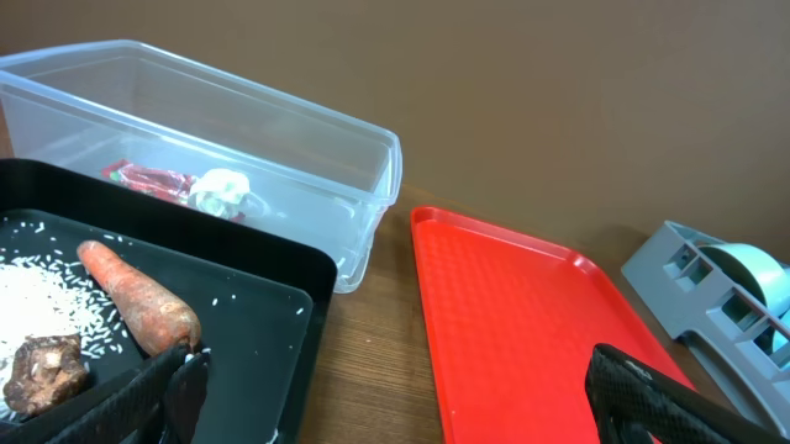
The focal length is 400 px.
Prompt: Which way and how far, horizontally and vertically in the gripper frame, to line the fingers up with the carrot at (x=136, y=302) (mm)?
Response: Shift 161 millimeters left and 82 millimeters down.

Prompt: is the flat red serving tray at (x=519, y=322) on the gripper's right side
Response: yes

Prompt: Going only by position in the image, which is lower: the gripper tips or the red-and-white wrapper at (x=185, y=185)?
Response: The gripper tips are lower in the image.

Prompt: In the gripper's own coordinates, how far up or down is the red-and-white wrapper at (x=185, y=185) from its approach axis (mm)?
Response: It's 45 millimeters down.

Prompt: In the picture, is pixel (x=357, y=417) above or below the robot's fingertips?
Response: Pixel (x=357, y=417) appears below the robot's fingertips in the picture.

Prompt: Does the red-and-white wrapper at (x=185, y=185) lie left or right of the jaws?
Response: Going by the photo, left.

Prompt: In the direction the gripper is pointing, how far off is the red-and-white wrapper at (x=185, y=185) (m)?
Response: 0.239 meters forward.

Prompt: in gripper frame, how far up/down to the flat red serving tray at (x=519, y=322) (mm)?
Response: Shift 210 millimeters down.

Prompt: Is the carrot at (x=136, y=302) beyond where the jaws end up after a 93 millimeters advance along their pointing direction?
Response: yes

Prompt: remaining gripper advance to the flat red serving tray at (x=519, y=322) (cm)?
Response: Roughly 26.6 centimeters ahead of the tips.

